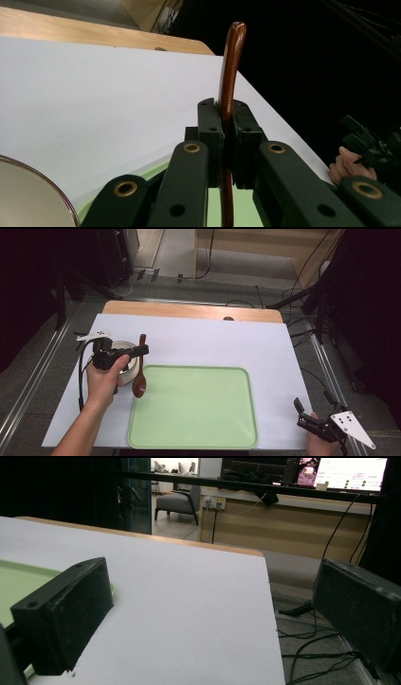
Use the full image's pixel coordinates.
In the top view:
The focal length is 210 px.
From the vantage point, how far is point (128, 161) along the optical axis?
0.243m

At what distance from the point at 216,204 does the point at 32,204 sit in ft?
0.661

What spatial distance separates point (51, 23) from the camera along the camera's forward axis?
1.146 feet

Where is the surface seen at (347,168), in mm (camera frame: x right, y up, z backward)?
(351, -132, -486)

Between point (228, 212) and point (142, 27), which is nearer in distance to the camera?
point (228, 212)

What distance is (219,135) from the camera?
0.080 m

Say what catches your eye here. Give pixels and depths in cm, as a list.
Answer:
- handle [230,62]: 8.8 cm

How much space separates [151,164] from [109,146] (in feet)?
0.181

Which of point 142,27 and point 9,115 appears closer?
point 9,115

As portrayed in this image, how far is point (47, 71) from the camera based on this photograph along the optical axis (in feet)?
0.856

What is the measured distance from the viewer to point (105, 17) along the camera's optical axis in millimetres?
1764

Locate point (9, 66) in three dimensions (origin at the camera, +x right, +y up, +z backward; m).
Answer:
(-0.222, 0.054, -0.236)

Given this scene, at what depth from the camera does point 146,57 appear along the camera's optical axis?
1.354 feet

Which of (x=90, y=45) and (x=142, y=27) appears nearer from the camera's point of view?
(x=90, y=45)

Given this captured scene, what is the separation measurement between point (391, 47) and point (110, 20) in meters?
1.906

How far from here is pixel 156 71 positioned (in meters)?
0.398

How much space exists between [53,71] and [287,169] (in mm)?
307

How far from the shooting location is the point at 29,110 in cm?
21.7
